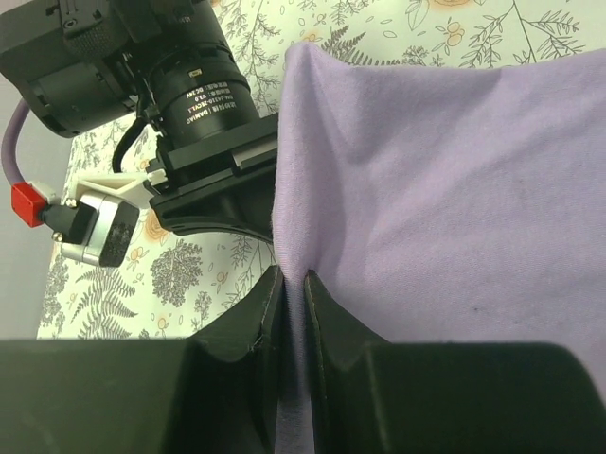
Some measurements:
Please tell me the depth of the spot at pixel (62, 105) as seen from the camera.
21.7 cm
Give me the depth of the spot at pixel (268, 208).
21.2 cm
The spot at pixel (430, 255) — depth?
16.8 cm
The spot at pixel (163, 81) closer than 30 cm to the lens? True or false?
true
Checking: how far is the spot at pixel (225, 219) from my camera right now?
20.5 cm
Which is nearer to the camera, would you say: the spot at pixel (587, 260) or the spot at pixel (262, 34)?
the spot at pixel (587, 260)
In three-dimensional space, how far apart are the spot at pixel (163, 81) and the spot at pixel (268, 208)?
9.3 cm
